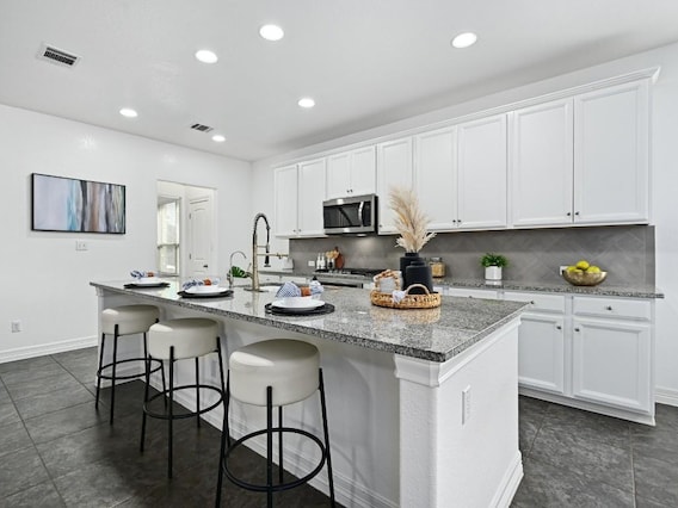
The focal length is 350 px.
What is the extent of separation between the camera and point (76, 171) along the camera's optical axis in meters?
4.09

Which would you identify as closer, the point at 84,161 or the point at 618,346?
the point at 618,346

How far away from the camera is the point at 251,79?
316cm

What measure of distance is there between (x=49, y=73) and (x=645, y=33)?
471 cm

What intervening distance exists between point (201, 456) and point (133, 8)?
9.06 feet

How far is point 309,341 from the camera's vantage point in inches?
70.8

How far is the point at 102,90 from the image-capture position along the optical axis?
3280 mm

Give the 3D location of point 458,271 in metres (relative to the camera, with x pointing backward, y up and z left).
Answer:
(-3.79, -0.18, -1.25)

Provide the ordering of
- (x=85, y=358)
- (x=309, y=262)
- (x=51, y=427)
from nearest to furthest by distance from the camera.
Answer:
(x=51, y=427)
(x=85, y=358)
(x=309, y=262)

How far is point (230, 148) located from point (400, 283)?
4.32 m

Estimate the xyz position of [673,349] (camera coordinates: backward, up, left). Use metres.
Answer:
(-2.77, -0.72, -2.50)

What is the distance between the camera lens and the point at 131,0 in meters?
2.12

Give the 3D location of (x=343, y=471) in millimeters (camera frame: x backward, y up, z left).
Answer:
(-1639, -1006, -17)

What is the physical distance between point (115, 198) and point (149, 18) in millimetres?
2752

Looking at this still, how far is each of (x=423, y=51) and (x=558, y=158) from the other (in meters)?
1.38

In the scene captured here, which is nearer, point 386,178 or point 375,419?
point 375,419

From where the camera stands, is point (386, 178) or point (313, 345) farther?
point (386, 178)

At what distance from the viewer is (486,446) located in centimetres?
144

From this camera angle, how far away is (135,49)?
2628 mm

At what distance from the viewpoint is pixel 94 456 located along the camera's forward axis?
6.41 feet

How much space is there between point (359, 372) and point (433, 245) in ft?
8.66

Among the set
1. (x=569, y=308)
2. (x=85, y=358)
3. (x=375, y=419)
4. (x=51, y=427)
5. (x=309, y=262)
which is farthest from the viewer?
(x=309, y=262)

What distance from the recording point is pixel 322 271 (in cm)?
483
